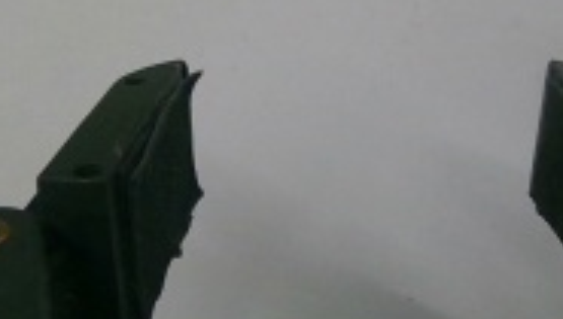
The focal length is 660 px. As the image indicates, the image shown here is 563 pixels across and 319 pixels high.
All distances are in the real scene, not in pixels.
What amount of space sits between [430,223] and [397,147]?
22 millimetres

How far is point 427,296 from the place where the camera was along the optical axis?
128mm

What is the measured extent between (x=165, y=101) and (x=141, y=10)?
0.386ft

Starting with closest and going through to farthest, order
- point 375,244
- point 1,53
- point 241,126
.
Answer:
1. point 375,244
2. point 241,126
3. point 1,53

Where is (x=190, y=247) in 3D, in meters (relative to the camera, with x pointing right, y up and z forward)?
(-0.019, -0.018, 0.142)

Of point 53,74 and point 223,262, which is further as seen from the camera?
point 53,74

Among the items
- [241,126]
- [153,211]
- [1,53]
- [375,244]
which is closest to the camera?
[153,211]

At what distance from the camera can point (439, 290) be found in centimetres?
12.9

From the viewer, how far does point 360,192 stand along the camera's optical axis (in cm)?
14.5

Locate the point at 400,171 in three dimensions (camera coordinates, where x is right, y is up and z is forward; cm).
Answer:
(2.7, -0.3, 14.7)

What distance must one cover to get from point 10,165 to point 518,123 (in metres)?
0.121

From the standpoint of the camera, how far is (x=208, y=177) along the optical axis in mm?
153

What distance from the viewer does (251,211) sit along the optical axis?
0.476ft

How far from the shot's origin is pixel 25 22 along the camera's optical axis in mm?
198

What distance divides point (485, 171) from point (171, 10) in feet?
0.337

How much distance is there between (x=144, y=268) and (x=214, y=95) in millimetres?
96

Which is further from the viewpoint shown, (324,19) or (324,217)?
(324,19)

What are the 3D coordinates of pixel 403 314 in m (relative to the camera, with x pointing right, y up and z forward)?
(0.023, -0.029, 0.126)

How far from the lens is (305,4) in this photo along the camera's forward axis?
0.620 feet

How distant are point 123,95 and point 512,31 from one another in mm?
121

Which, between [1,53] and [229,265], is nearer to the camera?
[229,265]

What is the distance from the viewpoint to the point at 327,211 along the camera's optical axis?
0.143 meters

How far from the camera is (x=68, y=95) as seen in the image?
0.577ft
